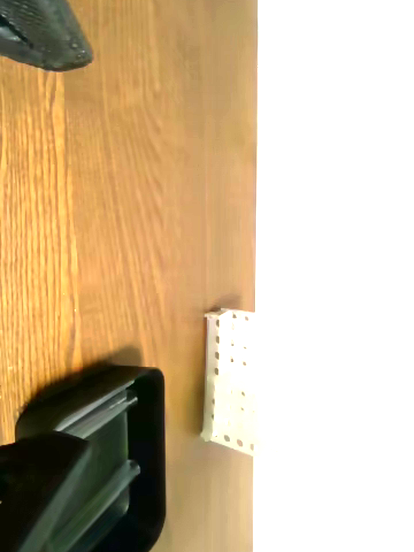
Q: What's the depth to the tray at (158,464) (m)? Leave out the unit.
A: 0.382
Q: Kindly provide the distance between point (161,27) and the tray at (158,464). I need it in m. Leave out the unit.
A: 0.450
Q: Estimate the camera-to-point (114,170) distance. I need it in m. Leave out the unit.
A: 0.339
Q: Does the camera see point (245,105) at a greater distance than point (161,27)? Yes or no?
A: Yes.
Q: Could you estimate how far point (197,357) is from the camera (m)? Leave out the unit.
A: 0.505
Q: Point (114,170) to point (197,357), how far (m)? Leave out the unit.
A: 0.274
